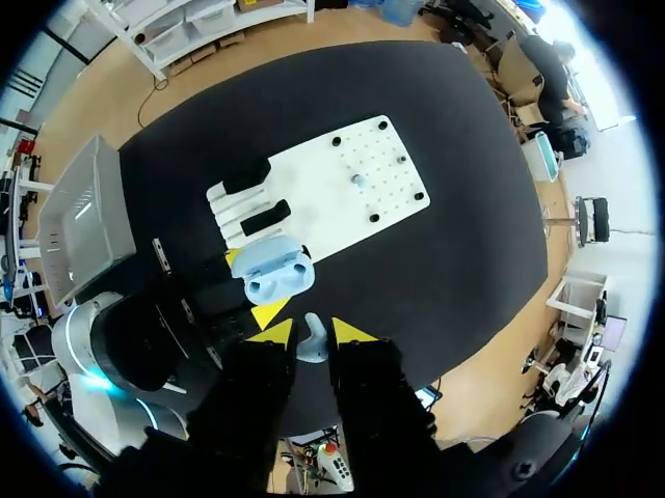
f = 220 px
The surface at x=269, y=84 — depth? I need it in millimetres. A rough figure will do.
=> 286 millimeters.
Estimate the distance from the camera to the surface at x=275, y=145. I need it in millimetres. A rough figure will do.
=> 293 millimeters.
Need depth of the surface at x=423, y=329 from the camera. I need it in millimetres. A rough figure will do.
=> 322 millimeters.
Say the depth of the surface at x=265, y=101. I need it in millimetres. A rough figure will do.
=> 288 millimeters.
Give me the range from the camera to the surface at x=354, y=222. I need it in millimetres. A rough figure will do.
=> 298 millimeters.
